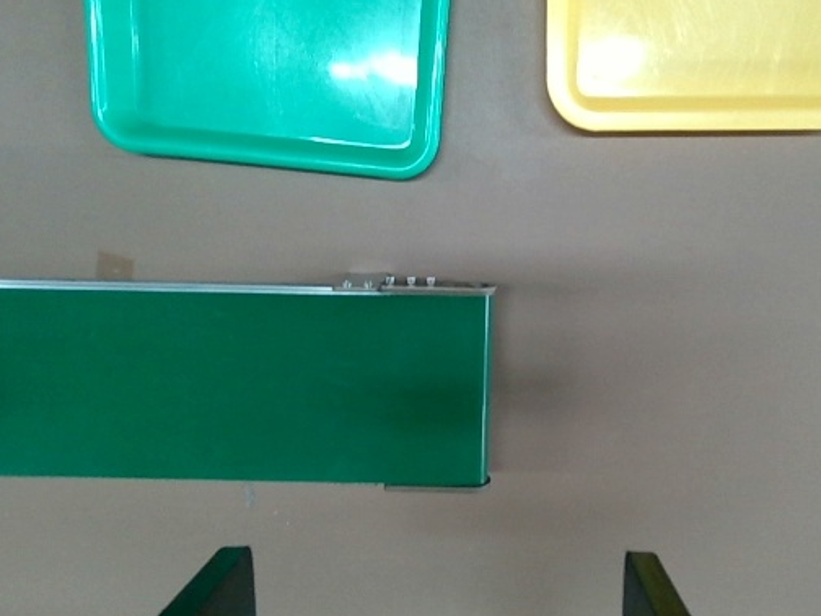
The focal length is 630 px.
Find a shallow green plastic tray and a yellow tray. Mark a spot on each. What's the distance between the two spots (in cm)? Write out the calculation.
Shallow green plastic tray: at (251, 54), depth ~ 46.8 cm
Yellow tray: at (675, 38), depth ~ 46.5 cm
Gap in the image plane ~ 31.6 cm
Depth gap = 46.8 - 46.5 = 0.3 cm
Straight-line distance = sqrt(gap in the image plane**2 + depth gap**2) = sqrt(31.6**2 + 0.3**2) = 31.6 cm
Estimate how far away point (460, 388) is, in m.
0.467
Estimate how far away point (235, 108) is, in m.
0.477
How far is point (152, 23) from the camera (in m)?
0.462
